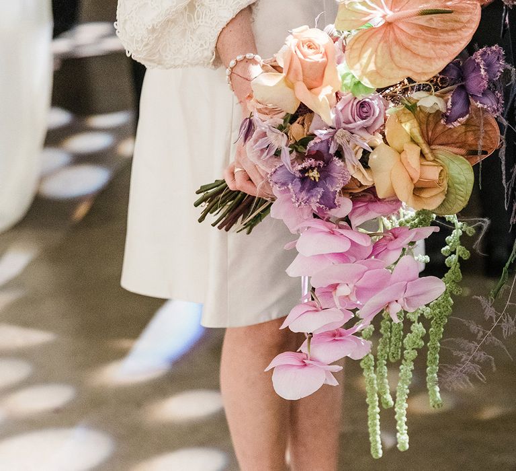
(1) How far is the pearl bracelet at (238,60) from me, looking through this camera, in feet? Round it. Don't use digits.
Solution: six feet
